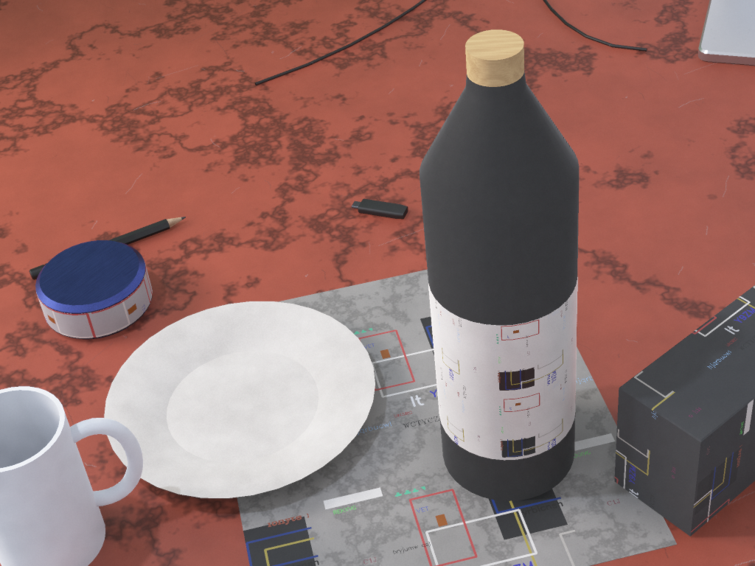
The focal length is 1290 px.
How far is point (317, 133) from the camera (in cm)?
117.2
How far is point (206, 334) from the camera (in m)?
0.962
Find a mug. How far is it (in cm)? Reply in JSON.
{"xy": [53, 482], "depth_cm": 76.9}
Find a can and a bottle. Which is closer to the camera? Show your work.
Can: pixel (94, 290), depth ≈ 97.7 cm
Bottle: pixel (503, 279), depth ≈ 70.9 cm
Comparison: 70.9 < 97.7
Closer: bottle
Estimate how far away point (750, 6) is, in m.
1.249
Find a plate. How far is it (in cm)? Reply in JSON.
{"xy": [242, 398], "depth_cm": 91.9}
